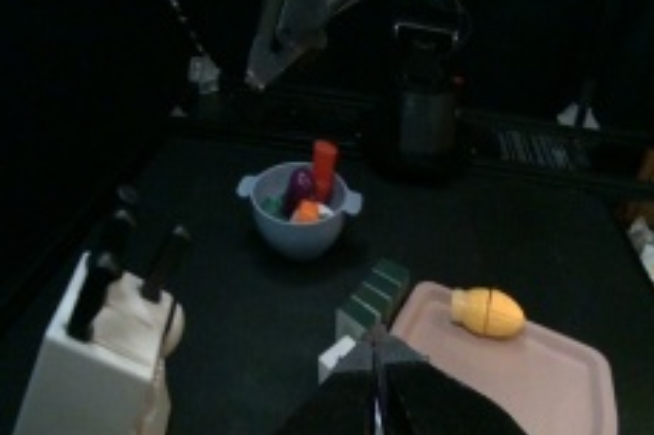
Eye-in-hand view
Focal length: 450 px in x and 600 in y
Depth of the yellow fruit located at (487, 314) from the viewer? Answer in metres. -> I'd estimate 0.458 m.
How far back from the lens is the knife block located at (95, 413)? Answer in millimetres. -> About 290 mm.
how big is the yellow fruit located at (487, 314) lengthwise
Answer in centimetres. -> 7.7 cm.
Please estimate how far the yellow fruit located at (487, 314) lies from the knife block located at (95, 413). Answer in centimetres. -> 34.8 cm
